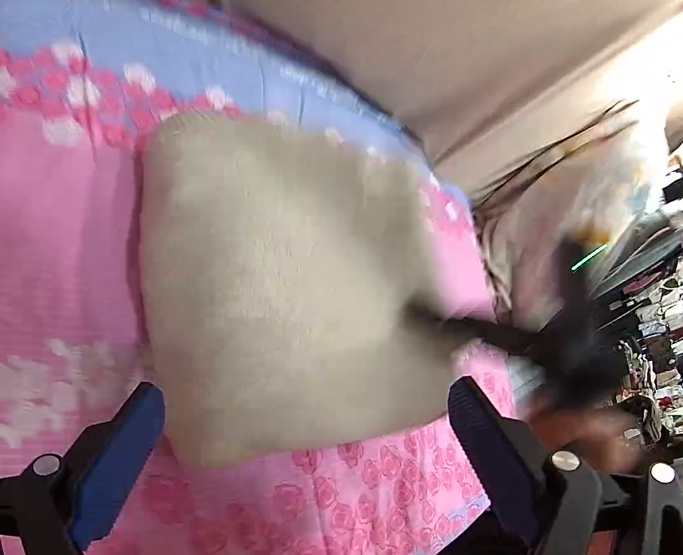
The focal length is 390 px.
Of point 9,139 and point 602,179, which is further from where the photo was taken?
point 602,179

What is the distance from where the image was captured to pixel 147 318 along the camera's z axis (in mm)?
236

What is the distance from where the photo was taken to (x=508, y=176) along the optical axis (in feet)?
2.665

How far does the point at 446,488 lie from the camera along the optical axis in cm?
44.7

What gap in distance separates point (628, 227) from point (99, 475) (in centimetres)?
94.0

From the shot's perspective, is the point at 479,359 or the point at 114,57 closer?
the point at 114,57

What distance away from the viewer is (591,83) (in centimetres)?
55.4

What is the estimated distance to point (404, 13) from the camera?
453mm

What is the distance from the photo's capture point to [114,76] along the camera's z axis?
1.014 ft

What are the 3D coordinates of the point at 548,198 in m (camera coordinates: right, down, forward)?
(0.452, -0.168, 0.744)

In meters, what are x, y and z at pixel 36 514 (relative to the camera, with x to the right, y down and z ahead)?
(-0.057, 0.047, 0.046)

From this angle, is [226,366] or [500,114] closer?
[226,366]

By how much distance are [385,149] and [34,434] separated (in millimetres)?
643

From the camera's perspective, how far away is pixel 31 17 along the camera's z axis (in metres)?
0.241

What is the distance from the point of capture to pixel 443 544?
1.323 ft

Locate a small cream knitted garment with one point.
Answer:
(281, 280)

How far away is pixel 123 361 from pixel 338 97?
0.561 metres

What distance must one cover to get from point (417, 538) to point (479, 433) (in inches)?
15.39
